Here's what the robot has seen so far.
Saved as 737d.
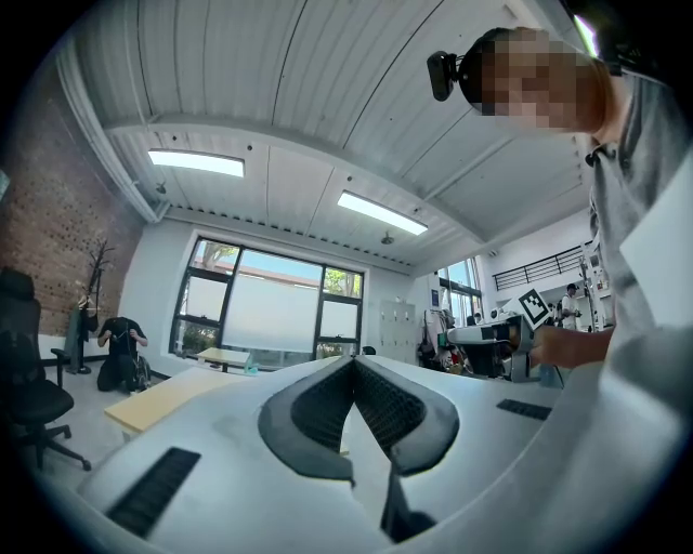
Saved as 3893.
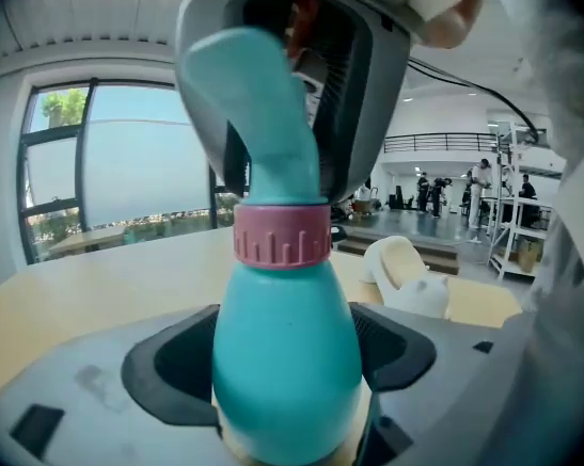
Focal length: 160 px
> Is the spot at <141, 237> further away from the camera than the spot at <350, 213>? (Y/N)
N
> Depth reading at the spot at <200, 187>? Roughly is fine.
Roughly 2.1 meters
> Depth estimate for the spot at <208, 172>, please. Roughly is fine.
Roughly 2.1 meters
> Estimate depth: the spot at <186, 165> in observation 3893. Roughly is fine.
Roughly 1.9 meters
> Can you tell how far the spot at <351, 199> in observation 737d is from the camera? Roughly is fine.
Roughly 1.6 meters
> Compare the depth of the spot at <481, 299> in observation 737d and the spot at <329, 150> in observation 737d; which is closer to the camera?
The spot at <329, 150> in observation 737d
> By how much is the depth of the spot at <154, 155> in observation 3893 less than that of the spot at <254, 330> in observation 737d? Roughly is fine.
1.1 meters
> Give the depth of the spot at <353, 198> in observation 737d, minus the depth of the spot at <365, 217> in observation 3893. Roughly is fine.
-2.7 meters
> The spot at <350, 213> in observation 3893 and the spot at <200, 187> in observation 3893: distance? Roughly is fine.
Roughly 3.4 meters
